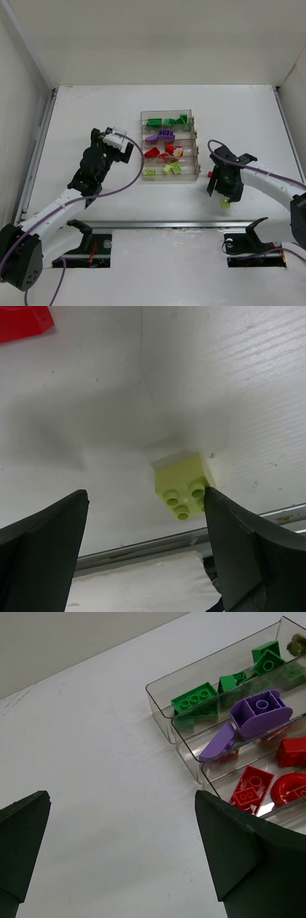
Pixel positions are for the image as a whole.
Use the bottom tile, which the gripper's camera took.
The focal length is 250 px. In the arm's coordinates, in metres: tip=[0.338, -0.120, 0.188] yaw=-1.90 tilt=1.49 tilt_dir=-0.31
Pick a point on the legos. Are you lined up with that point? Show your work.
Legos: pixel (260, 713)
Where the gripper would land if lowered straight down: (163, 865)
Offset right in the picture ≈ 0.138 m
Offset up in the picture ≈ 0.151 m
Picture right, in the arm's axes = (cos(yaw), sin(yaw)) = (cos(-1.90), sin(-1.90)) = (-0.323, -0.946)
Picture up, in the arm's axes = (-sin(yaw), cos(yaw)) = (0.946, -0.323)
Move = offset right × picture right + offset up × picture up = 0.138 × (-0.323, -0.946) + 0.151 × (0.946, -0.323) = (0.098, -0.179) m
Goal = tip + move = (0.338, -0.120) + (0.098, -0.179) = (0.436, -0.299) m
Distance to move = √(0.098² + (-0.179)²) = 0.204 m
Lined up (within 0.02 m)? 0.204 ≥ 0.02, so no
